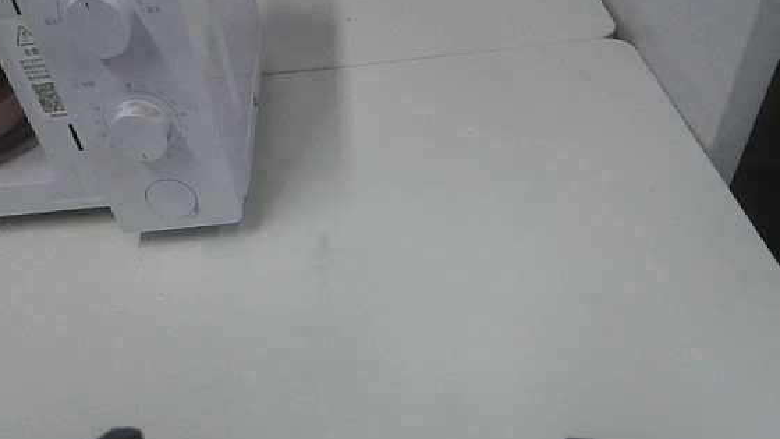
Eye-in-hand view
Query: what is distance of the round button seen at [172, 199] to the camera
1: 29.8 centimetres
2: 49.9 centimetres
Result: 2
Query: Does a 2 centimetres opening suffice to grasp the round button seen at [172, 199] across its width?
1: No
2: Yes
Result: 1
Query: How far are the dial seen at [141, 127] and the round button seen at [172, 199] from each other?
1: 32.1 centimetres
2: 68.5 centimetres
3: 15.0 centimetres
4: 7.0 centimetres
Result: 4
